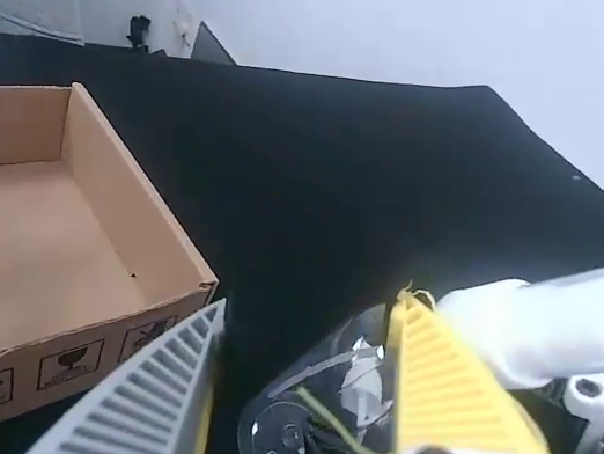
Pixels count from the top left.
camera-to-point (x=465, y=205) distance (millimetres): 472
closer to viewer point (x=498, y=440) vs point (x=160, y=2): point (x=498, y=440)
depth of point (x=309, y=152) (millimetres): 442
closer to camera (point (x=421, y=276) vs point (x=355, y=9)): point (x=421, y=276)
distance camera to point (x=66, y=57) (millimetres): 418
